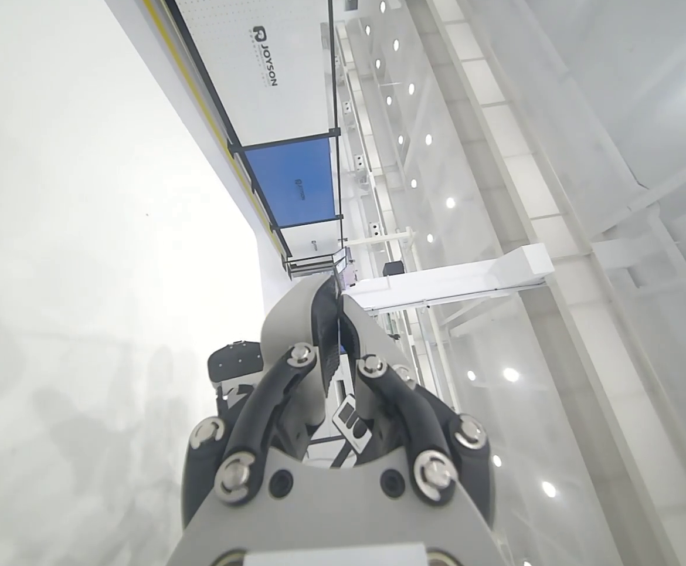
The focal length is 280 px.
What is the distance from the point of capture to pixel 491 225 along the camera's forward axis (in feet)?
11.24

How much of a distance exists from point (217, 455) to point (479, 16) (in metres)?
5.00

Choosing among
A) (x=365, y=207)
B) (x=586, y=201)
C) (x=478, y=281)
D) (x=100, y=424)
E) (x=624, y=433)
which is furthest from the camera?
(x=365, y=207)

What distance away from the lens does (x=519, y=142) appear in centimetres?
295.4

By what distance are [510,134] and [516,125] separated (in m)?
0.15

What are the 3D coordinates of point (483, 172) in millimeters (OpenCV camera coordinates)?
(1800, -1419, 3514)

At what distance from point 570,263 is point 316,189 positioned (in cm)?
254.2

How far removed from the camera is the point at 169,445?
10.70 inches

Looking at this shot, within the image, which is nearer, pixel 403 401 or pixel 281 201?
pixel 403 401

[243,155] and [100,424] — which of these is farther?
[243,155]

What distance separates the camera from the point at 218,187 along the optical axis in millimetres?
525

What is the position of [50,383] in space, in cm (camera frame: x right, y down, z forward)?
(-20.0, 6.8, 16.8)

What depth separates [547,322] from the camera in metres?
2.84

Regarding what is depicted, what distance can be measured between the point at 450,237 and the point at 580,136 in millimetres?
2037

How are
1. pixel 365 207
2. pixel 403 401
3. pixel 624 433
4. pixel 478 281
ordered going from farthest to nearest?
pixel 365 207 → pixel 478 281 → pixel 624 433 → pixel 403 401

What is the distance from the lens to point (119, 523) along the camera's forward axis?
191mm

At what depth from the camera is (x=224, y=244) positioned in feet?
1.72

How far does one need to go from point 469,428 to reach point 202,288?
0.42 metres

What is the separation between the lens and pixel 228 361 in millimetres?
217

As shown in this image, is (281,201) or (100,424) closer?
(100,424)

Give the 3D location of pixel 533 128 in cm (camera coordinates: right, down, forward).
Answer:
(197.8, -161.2, 285.6)

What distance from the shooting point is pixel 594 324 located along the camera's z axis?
2229 millimetres

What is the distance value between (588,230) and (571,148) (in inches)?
29.99
